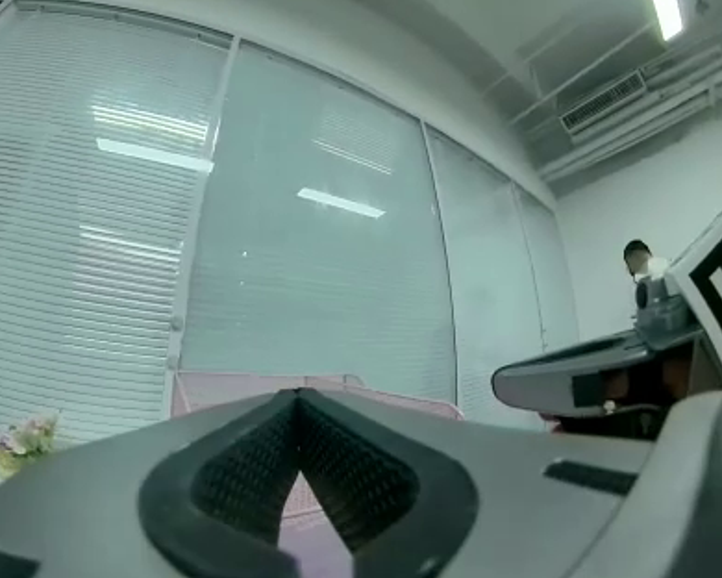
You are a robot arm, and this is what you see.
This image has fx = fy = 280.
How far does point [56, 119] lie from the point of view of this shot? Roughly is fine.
Roughly 40 cm.
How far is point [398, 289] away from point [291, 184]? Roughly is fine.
Roughly 55 cm.
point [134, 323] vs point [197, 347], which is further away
Point [197, 347].
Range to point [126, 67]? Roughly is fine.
Roughly 54 cm.
